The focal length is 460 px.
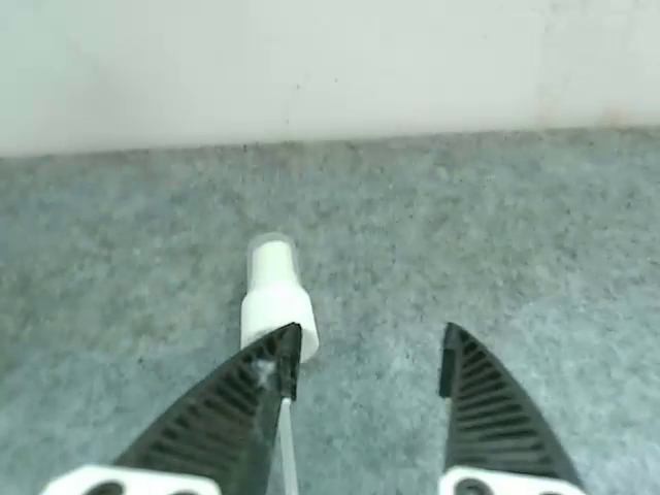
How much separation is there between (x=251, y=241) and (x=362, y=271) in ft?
0.15

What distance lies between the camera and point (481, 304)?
0.17 meters

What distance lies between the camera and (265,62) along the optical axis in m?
0.21

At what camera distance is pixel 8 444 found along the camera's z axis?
13.2cm

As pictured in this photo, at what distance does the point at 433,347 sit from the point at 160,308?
95 millimetres

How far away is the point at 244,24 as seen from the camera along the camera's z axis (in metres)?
0.19

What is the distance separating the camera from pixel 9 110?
0.20 m

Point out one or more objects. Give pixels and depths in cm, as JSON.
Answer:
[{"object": "wall", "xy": [330, 63], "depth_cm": 21.1}]

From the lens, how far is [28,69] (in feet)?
0.63

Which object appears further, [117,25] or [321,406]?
[117,25]

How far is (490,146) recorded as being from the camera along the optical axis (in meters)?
0.23

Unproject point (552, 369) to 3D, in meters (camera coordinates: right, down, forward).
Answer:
(0.069, 0.040, 0.152)

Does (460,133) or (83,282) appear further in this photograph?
(460,133)

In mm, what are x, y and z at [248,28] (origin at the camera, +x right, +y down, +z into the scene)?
(-39, -91, 194)

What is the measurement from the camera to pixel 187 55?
0.20 m

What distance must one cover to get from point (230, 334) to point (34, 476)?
0.214ft

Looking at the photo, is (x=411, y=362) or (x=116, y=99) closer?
(x=411, y=362)

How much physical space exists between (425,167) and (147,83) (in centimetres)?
12.9
